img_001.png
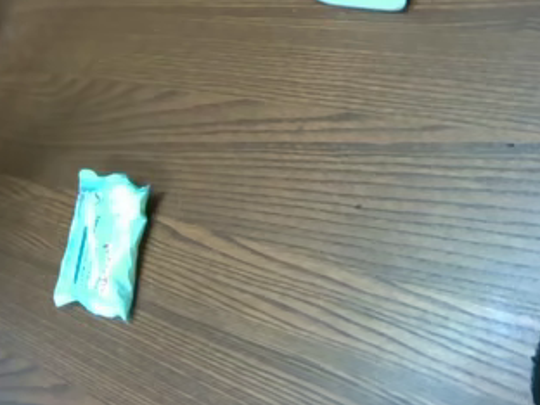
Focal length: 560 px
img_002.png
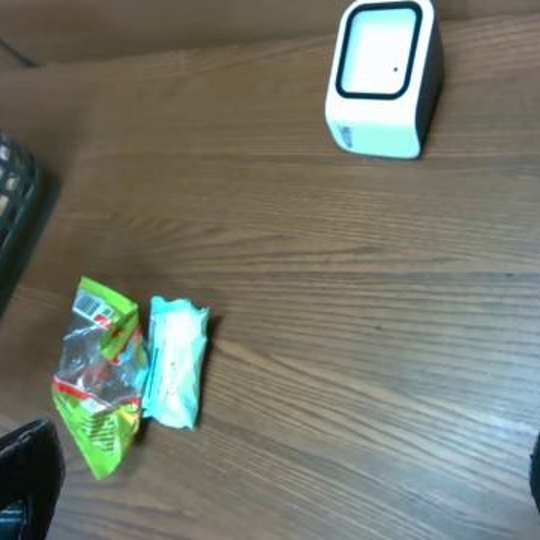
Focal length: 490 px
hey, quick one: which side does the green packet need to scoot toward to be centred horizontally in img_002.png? right
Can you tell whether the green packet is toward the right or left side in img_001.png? left
